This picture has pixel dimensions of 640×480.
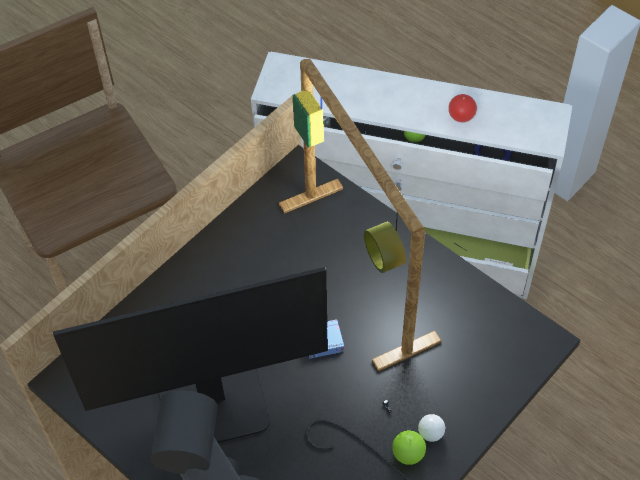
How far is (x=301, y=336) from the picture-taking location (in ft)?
7.67

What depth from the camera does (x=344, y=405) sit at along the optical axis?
2497 mm

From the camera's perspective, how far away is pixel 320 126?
2478 mm

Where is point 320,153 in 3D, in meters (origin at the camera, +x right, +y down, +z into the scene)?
(0.001, -0.240, 3.207)

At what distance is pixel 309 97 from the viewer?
8.061ft

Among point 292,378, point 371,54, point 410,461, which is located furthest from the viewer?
point 371,54

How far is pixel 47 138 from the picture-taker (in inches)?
135.55

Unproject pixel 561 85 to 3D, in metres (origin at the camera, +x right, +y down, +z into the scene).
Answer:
(0.865, -0.554, 4.135)

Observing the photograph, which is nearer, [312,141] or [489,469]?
[312,141]

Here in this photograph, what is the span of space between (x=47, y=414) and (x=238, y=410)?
50.3 centimetres

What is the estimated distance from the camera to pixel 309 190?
2764 millimetres

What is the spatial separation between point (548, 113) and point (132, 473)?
1485 mm

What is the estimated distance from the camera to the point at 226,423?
2466 millimetres

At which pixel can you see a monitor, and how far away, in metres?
(202, 348), 2.271 metres

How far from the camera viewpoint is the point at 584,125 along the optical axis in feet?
11.59

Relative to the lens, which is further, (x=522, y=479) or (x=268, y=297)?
(x=522, y=479)

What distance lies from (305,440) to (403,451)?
0.22 m

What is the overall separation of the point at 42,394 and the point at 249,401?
455mm
